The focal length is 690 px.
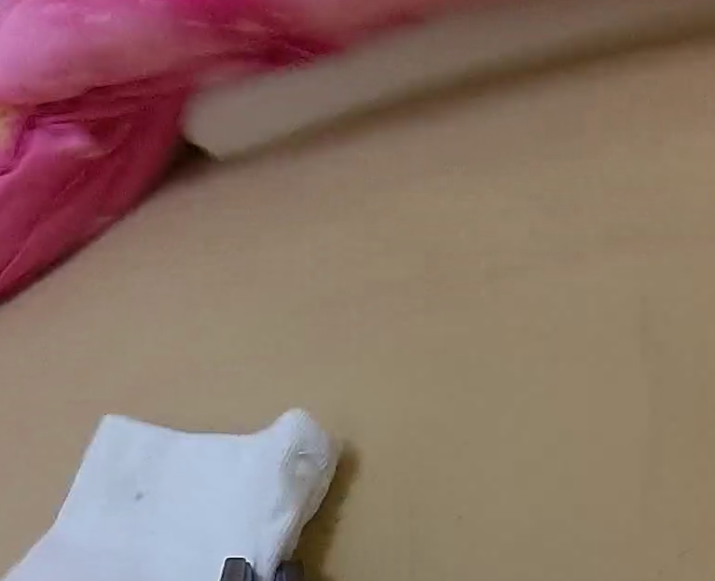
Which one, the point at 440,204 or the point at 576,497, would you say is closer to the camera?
the point at 576,497

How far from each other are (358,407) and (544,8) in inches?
9.36

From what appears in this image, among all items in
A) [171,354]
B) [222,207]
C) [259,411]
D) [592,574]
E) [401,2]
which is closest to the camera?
[592,574]

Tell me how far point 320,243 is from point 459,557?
0.570 ft

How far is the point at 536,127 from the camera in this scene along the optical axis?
0.966 feet

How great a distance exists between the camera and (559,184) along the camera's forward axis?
24.8 centimetres

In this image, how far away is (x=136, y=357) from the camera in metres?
0.281

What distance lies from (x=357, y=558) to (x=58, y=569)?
0.083 meters

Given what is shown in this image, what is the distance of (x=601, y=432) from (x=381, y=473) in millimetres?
54

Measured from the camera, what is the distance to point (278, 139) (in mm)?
446

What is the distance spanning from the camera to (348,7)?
32.7 centimetres

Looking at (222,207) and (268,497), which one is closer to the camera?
(268,497)

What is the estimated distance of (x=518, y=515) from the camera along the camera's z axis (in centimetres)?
14.0

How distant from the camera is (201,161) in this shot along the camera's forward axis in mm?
497

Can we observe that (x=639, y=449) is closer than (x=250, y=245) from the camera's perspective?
Yes

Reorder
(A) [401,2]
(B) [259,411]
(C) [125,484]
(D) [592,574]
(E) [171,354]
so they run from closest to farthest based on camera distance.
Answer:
(D) [592,574], (C) [125,484], (B) [259,411], (E) [171,354], (A) [401,2]

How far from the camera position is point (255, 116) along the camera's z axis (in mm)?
436

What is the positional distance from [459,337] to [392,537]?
2.70 inches

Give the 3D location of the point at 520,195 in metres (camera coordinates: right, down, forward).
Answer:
(0.060, -0.036, 0.252)

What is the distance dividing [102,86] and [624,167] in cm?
31.5

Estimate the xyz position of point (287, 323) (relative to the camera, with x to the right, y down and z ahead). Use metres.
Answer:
(-0.025, 0.011, 0.248)

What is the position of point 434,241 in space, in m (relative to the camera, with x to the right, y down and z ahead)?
(0.028, -0.018, 0.251)

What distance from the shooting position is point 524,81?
345 millimetres
